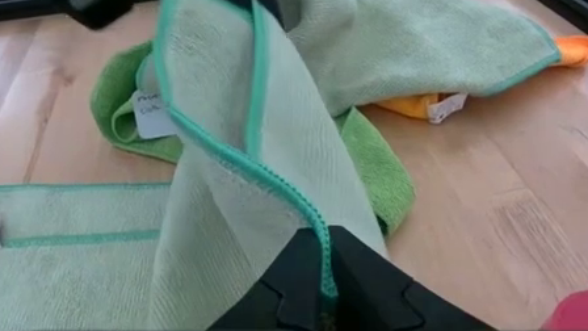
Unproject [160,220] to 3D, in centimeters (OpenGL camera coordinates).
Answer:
(-8.3, -3.4, -26.1)

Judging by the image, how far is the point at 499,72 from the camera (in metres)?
0.311

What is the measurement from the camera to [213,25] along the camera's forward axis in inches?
7.20

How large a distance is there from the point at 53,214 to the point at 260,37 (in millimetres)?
185

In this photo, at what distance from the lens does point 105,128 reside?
301mm

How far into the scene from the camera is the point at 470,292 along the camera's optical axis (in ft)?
0.733

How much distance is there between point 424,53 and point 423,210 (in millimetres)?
122

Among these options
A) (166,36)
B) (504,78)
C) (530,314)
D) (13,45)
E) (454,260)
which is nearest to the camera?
(166,36)

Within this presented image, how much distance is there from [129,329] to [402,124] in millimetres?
229

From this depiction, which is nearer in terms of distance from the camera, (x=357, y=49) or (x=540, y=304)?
(x=540, y=304)

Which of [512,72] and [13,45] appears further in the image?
[13,45]

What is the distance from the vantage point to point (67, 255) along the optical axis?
0.801ft

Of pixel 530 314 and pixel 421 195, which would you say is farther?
pixel 421 195

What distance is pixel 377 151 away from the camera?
0.919 feet

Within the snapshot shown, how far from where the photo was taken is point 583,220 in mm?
254

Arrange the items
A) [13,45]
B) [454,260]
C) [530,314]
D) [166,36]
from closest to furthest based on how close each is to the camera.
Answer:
[166,36] → [530,314] → [454,260] → [13,45]

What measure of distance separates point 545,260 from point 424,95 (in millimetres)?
133

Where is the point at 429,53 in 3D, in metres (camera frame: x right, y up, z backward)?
(0.099, 0.082, -0.313)

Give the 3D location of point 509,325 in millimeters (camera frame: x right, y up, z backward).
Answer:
(106, -79, -210)

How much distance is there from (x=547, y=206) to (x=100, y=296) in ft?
0.874

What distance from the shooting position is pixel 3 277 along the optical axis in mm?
233

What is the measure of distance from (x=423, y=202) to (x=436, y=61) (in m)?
0.110

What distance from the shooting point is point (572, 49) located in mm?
351
